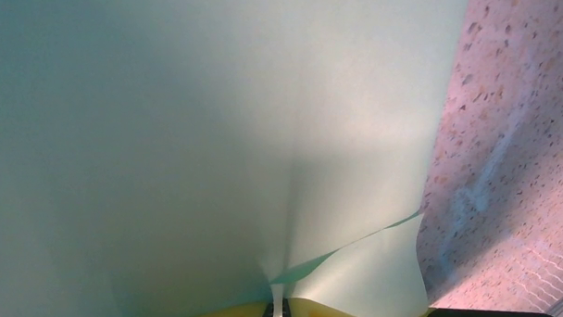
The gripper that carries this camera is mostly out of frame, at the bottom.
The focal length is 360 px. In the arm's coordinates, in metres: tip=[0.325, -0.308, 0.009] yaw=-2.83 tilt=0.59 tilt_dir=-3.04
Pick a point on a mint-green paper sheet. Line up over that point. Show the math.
Mint-green paper sheet: pixel (195, 126)
Where the gripper would land: (272, 312)
Gap right in the image ~ -0.014 m
Gap up in the image ~ 0.057 m
Image right, in the arm's axes = (cos(yaw), sin(yaw)) = (cos(-2.83), sin(-2.83)) = (-0.952, -0.307)
Image up, in the arm's axes = (-sin(yaw), cos(yaw)) = (0.307, -0.952)
Move = gap right * image right + gap up * image up = -0.014 * (-0.952, -0.307) + 0.057 * (0.307, -0.952) = (0.031, -0.050) m
Goal = tip + move = (0.325, -0.308) + (0.031, -0.050) = (0.356, -0.358) m
Distance to move = sqrt(0.031**2 + (-0.050)**2) = 0.059 m
Lined up before the move (within 0.02 m)? 0.059 >= 0.02, so no
